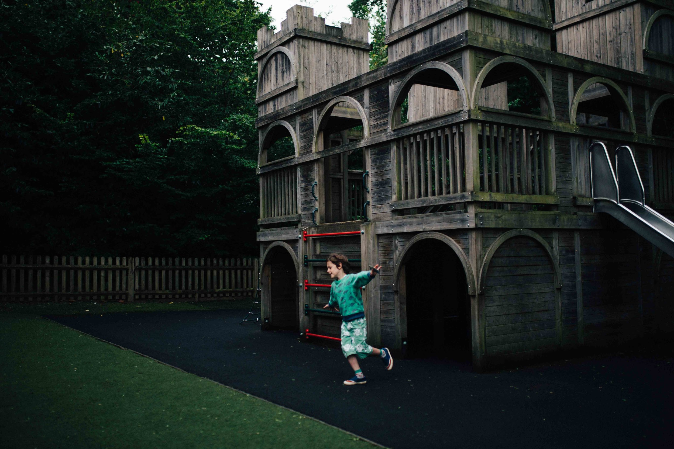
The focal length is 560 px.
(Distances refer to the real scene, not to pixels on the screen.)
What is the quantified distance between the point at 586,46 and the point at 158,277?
13.9m

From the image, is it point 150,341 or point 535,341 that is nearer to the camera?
point 535,341

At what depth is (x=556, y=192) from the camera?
8922 millimetres

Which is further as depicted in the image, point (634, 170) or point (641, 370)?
point (634, 170)

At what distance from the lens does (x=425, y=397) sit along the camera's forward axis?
6.38 metres

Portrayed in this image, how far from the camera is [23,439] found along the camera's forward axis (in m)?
4.72

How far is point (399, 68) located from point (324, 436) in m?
6.13

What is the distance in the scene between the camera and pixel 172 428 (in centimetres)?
511

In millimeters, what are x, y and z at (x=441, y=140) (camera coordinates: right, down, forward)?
(1535, -1229, 8273)

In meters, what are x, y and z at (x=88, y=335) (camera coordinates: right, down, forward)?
(-4.77, 2.14, 10.84)

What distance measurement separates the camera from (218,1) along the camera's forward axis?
2369cm

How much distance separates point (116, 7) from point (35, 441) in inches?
865

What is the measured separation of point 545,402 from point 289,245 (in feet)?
21.9

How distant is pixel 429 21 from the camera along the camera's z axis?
8.73 meters

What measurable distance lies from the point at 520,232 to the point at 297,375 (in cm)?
379

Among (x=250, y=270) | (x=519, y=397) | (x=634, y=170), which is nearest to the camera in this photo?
(x=519, y=397)

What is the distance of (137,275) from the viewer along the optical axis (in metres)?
17.7

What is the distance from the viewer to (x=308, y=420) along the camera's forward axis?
5.36 metres

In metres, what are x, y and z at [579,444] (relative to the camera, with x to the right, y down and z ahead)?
(2.02, 1.83, 4.70)

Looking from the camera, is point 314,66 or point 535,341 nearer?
point 535,341

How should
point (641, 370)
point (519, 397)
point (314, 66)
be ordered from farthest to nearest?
point (314, 66), point (641, 370), point (519, 397)

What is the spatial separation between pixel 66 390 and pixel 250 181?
15.0 meters

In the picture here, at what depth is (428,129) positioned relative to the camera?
334 inches
